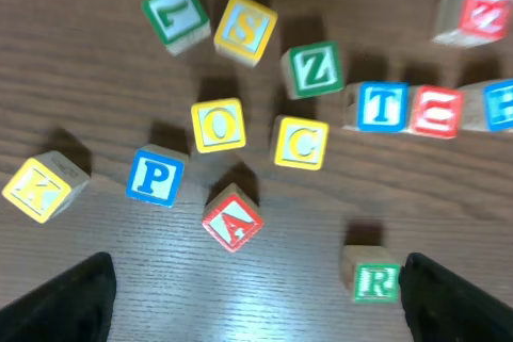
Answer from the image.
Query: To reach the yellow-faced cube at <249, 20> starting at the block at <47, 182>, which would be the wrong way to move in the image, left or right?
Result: left
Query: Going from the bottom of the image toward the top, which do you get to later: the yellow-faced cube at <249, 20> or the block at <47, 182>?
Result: the yellow-faced cube
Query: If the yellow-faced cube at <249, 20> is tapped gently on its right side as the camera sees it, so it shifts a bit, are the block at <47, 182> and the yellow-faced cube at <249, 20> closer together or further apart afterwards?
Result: closer together
